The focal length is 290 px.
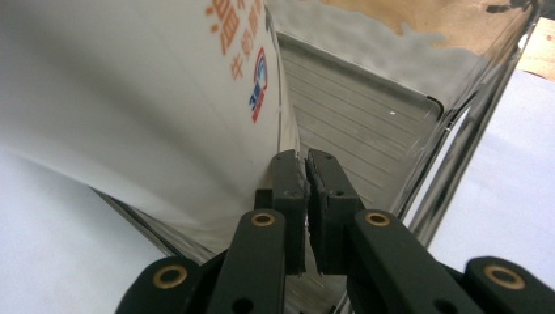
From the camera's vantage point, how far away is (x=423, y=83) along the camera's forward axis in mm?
172

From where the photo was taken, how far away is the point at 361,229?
0.066m

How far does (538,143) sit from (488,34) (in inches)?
3.04

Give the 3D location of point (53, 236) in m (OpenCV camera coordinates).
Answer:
(-0.131, 0.047, 0.166)

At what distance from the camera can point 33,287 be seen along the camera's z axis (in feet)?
0.507

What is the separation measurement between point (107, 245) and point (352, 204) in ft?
0.487

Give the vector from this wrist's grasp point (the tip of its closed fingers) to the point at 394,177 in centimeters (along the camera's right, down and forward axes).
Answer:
(5.8, 0.5, 4.8)

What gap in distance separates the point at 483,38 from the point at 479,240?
0.324 feet

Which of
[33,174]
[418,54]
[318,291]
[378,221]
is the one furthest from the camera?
[33,174]

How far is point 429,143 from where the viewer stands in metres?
0.157

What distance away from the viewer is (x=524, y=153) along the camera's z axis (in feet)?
0.521

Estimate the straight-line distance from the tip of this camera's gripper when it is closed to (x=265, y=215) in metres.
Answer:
0.043

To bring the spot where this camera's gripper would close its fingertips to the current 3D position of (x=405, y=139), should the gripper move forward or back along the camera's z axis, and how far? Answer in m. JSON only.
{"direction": "forward", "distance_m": 0.057}

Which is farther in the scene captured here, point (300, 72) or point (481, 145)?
point (300, 72)

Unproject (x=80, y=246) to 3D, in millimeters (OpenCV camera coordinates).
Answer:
(-112, 52, 161)

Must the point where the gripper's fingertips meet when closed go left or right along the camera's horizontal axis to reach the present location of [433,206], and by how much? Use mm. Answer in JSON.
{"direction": "right", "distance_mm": 31}

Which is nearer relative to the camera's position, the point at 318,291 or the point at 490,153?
the point at 318,291

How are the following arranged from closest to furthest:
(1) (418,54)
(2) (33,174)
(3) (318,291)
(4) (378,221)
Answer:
(4) (378,221)
(3) (318,291)
(1) (418,54)
(2) (33,174)

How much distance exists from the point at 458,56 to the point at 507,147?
0.200 ft

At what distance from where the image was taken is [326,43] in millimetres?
196

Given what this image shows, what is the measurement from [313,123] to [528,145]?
122 mm

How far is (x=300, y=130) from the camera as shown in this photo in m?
0.178

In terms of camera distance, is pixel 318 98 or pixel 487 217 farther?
pixel 318 98

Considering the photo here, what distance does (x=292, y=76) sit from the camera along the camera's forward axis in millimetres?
196

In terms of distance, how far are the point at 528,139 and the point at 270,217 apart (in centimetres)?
17.4

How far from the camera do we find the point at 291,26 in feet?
0.666

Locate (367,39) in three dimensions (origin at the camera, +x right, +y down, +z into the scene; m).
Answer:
(0.055, -0.071, 0.173)
